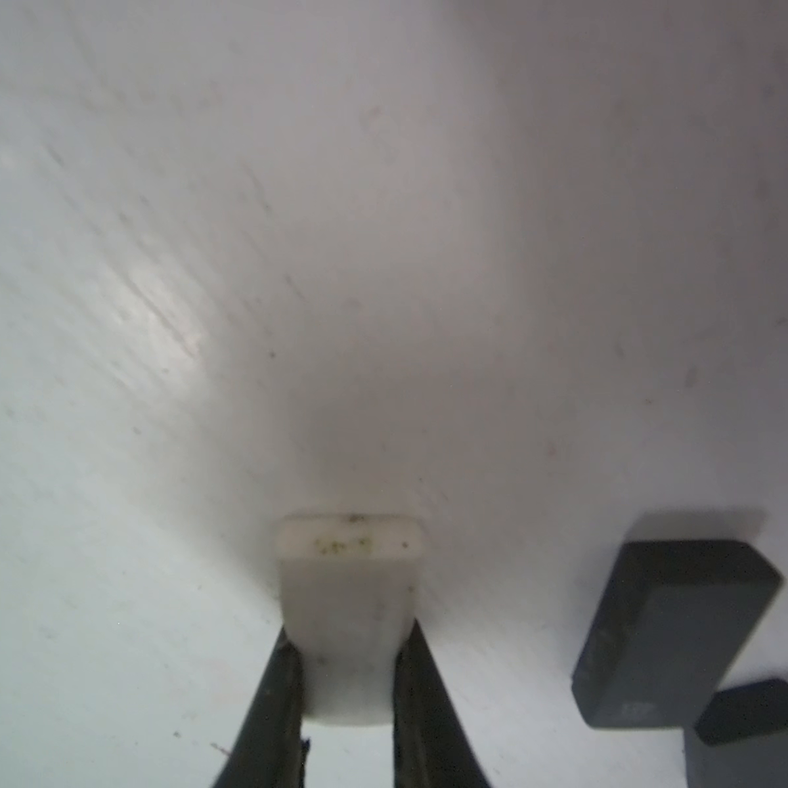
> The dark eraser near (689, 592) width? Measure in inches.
1.1
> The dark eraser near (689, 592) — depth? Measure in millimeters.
75
